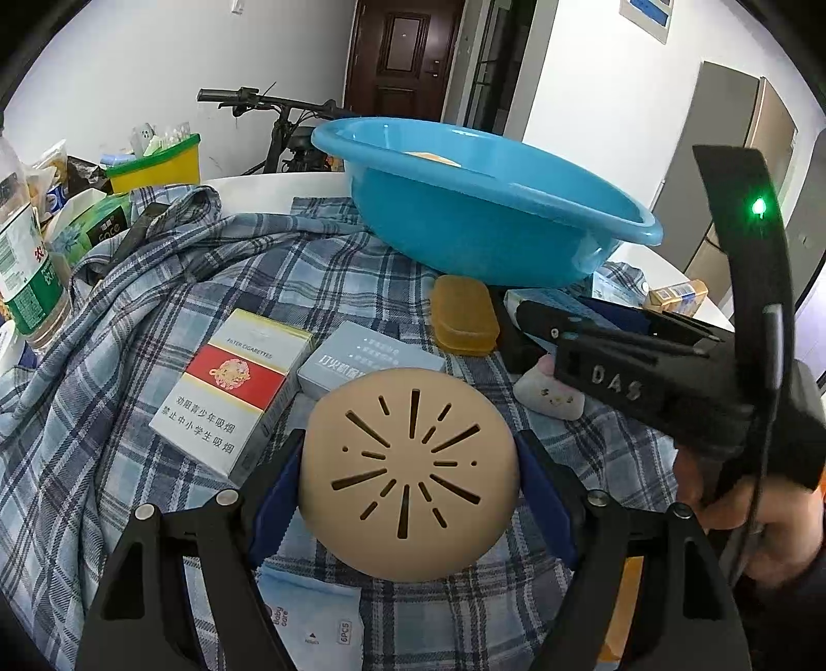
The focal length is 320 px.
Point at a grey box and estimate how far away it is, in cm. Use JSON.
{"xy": [362, 356], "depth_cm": 16.3}
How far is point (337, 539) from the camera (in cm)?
8.4
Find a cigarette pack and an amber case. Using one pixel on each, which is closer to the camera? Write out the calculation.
Cigarette pack: pixel (233, 393), depth ~ 13.2 cm
Amber case: pixel (465, 315), depth ~ 20.1 cm
Depths: 13.2 < 20.1
Answer: cigarette pack
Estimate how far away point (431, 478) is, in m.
0.098
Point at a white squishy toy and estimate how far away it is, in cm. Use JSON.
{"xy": [550, 395], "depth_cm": 16.9}
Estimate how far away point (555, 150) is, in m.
1.226
